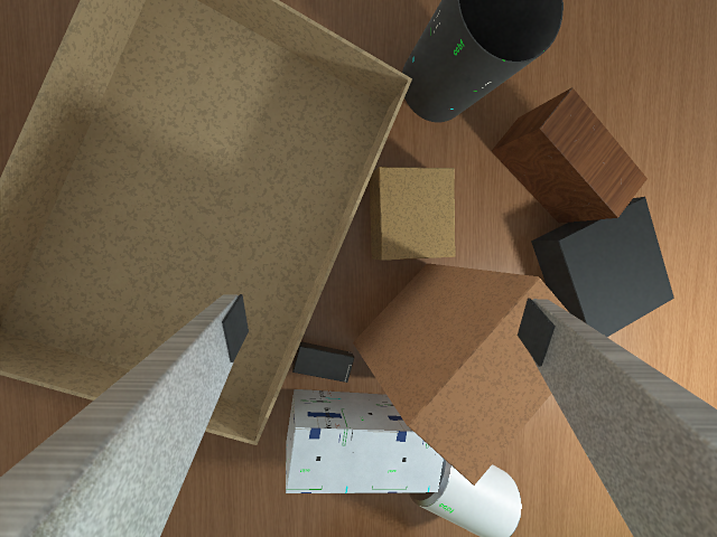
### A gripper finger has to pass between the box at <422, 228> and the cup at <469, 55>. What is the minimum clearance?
~6.1cm

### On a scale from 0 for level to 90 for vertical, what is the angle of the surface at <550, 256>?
~90°

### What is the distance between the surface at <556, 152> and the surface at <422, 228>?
~15.3cm

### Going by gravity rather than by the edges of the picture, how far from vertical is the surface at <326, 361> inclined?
~90°

